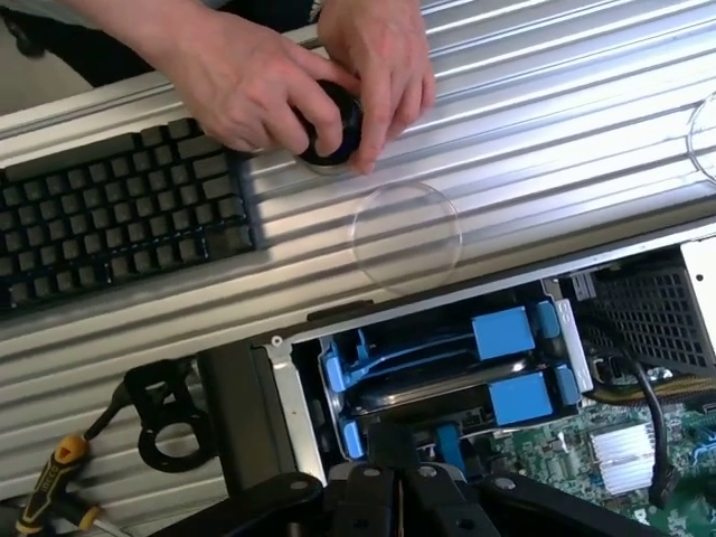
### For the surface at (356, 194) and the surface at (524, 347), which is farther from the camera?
the surface at (356, 194)

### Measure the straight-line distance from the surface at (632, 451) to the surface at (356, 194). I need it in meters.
about 0.295 metres

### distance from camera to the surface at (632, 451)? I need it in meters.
about 0.324 metres

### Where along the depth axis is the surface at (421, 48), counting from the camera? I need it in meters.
about 0.322 metres

